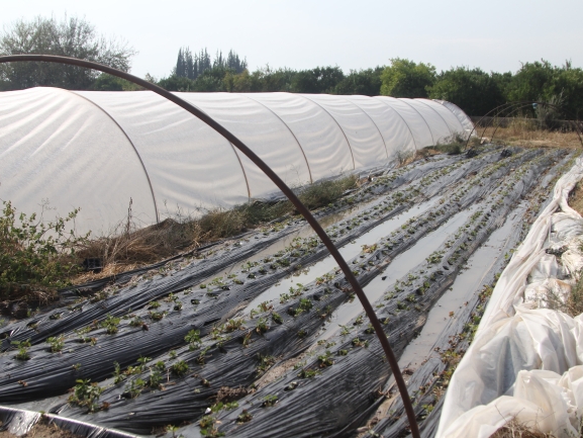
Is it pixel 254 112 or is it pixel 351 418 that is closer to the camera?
pixel 351 418

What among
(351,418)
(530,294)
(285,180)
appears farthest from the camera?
(285,180)

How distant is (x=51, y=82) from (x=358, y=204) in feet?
93.1

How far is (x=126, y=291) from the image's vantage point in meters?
5.84

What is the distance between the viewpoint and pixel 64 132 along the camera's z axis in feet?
25.1

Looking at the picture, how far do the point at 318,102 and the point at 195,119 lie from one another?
591cm

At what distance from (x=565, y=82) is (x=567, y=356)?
28.2 meters

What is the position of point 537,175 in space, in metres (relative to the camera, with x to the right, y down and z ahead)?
(6.96, -1.23, 14.75)

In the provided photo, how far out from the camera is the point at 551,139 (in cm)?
2314

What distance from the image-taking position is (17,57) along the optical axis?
352 centimetres

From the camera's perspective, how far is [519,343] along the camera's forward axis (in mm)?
3850

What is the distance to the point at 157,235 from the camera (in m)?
7.52

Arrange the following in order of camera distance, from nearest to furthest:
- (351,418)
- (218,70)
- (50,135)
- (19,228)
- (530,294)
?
(351,418) → (530,294) → (19,228) → (50,135) → (218,70)

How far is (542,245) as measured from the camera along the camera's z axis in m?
7.22

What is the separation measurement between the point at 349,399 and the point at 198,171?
597 cm

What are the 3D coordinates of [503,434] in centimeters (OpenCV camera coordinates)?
(124, 126, 305)

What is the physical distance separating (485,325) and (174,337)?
2.80 m

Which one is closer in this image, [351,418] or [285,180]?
[351,418]

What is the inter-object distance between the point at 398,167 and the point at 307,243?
815 centimetres

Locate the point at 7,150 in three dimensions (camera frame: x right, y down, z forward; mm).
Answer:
(-3736, -904, 6938)

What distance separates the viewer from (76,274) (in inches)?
251

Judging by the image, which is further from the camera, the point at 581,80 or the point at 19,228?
the point at 581,80

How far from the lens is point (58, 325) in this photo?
5.02 metres
